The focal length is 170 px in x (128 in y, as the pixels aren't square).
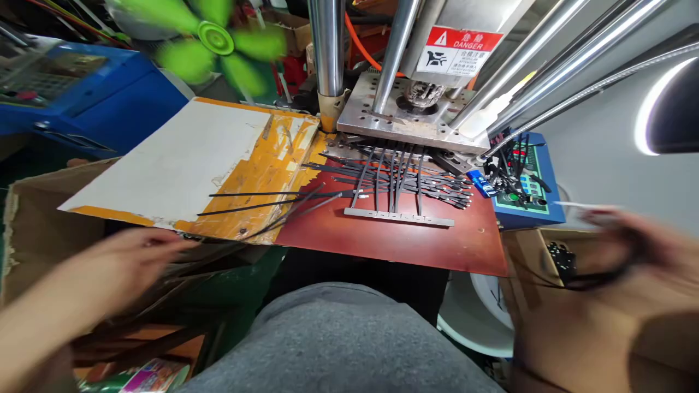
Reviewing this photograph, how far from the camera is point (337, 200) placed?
337 mm

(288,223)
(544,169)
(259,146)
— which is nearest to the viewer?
(288,223)

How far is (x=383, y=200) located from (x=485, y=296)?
0.678 meters

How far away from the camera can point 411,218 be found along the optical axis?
319 millimetres

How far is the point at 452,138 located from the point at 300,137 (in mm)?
322

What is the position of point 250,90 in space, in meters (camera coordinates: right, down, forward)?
(-0.456, -0.587, 0.729)

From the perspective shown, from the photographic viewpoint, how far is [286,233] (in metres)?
0.302

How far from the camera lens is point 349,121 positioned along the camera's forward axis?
30.5cm

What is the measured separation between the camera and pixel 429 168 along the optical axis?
411 millimetres

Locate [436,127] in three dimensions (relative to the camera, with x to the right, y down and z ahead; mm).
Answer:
(147, -164, 316)

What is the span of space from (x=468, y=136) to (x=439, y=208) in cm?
18.8

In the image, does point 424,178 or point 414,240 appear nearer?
point 414,240

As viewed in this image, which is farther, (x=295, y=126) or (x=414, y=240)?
(x=295, y=126)

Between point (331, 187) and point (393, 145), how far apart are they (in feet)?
0.619

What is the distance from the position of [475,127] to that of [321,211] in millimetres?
338

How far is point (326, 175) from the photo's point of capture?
0.369m

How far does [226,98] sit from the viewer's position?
49.53 inches

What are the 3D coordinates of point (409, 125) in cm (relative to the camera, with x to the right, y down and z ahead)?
(9.7, -16.6, 31.0)

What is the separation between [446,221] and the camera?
322 mm

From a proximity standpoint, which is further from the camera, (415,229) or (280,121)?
(280,121)

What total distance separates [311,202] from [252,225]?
4.39 inches

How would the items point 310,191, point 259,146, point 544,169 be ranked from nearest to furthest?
point 310,191 < point 259,146 < point 544,169

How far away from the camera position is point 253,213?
307mm
